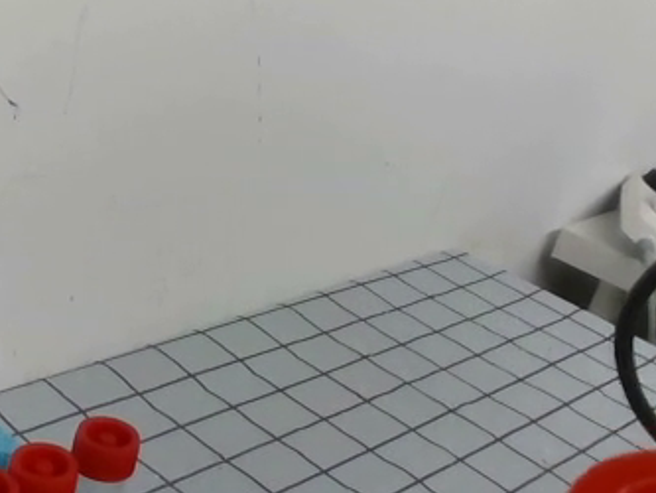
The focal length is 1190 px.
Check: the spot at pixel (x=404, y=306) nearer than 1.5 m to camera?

Yes

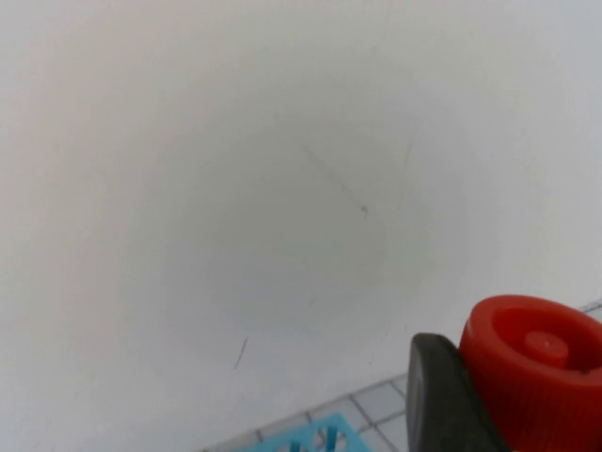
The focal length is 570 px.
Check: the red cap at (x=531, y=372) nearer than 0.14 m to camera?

Yes

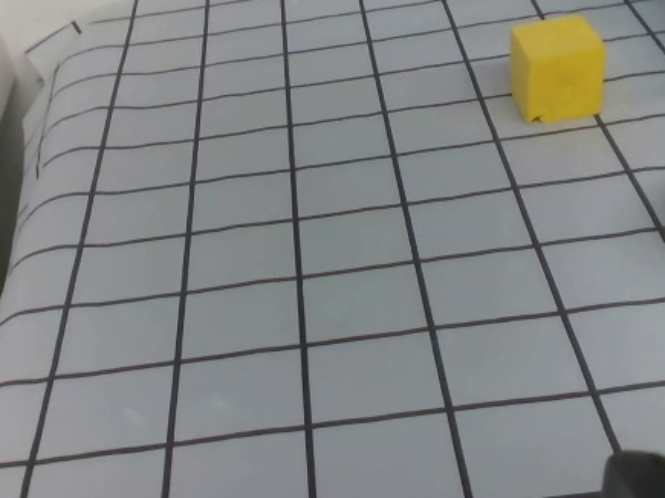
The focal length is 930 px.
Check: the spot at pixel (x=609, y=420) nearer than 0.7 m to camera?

Yes

